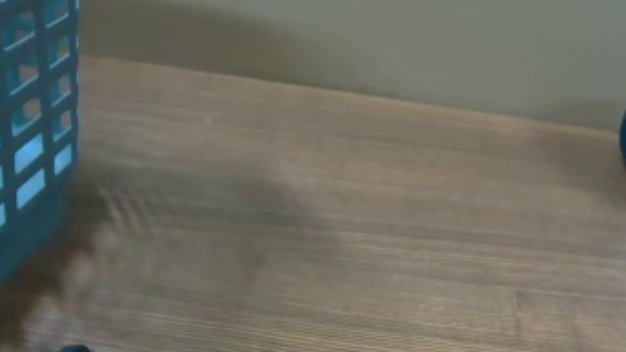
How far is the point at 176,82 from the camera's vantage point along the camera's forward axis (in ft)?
2.02

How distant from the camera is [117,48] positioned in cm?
65.7

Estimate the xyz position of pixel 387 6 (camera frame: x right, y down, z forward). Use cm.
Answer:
(7.5, -16.8, 58.2)

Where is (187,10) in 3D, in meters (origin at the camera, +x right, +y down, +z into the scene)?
(-0.125, -0.169, 0.623)

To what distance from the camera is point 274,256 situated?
39.3 centimetres

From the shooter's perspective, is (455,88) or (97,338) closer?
(97,338)

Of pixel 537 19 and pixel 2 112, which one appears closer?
pixel 2 112

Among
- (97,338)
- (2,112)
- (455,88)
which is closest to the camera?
(2,112)

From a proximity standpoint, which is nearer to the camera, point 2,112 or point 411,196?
point 2,112

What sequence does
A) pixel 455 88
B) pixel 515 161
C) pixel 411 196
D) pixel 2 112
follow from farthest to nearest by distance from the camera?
pixel 455 88 → pixel 515 161 → pixel 411 196 → pixel 2 112

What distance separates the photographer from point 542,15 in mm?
556

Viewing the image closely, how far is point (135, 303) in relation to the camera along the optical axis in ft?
1.15

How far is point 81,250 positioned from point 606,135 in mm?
499

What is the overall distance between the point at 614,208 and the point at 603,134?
14.9cm

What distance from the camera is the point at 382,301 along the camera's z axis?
0.36 m

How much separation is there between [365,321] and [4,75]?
0.22 m

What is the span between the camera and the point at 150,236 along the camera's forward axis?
0.40 meters

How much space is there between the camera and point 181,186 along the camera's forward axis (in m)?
0.45

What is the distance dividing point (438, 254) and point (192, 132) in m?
0.24

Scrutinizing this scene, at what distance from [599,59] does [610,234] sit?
8.69 inches

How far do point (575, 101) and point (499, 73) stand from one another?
89mm

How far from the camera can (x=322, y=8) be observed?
1.953 feet

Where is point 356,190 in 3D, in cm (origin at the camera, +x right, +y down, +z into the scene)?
(3.6, 1.1, 46.6)
